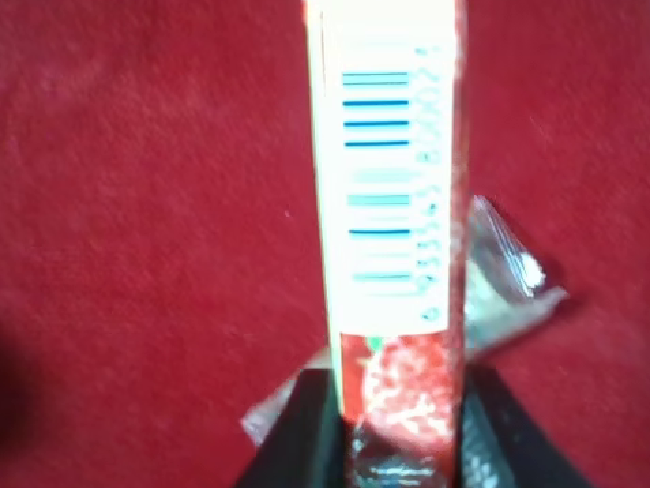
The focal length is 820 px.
The extra depth of pixel (121, 315) over pixel (416, 310) is 10 in.
The snack packet @ (504, 276) is at a depth of 11 in.
In camera coordinates, pixel (446, 102) has a depth of 3 in.
As the crow flies, pixel (573, 312) to the snack packet @ (504, 276) is 2 in.
The camera's distance to pixel (374, 419) comes out to 4 in.
By my estimate, pixel (436, 364) is 4 in from the camera.
